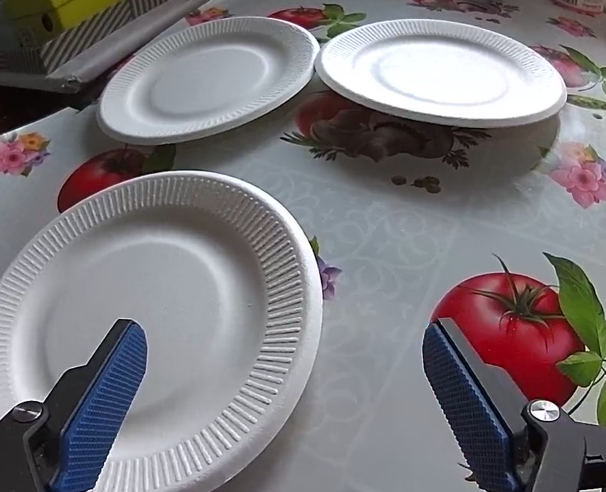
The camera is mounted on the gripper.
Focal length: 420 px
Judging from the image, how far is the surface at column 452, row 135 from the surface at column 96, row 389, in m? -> Approximately 0.227 m
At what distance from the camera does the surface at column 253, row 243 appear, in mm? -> Approximately 190 mm
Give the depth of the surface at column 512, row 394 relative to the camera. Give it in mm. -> Approximately 79 mm
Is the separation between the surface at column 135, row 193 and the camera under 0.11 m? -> Nope
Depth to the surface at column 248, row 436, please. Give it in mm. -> Approximately 131 mm
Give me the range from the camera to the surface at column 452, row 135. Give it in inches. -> Approximately 9.3 in
